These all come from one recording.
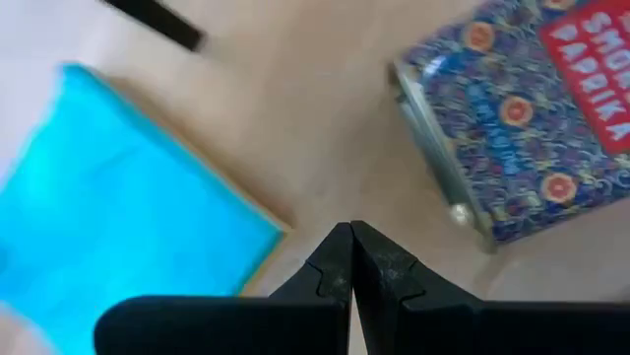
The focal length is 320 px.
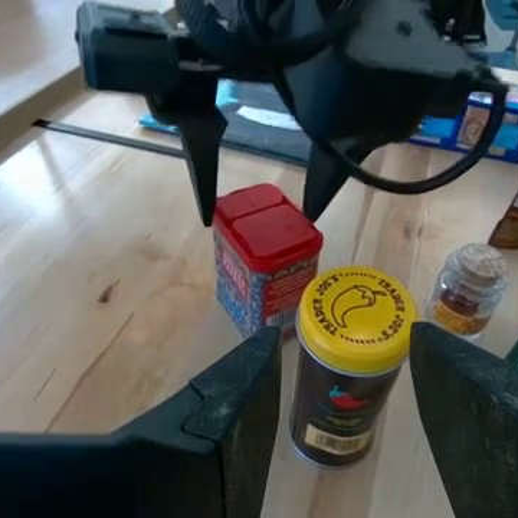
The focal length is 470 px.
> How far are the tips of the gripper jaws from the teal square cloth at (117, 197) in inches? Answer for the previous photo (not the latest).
approx 4.2 inches
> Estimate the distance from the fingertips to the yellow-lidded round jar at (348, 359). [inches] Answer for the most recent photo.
My estimate: 2.8 inches.
